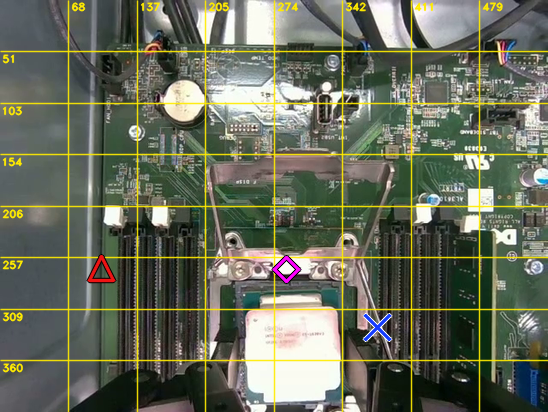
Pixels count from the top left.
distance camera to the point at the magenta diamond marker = 161 mm
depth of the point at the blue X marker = 166 mm
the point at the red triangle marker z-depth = 163 mm
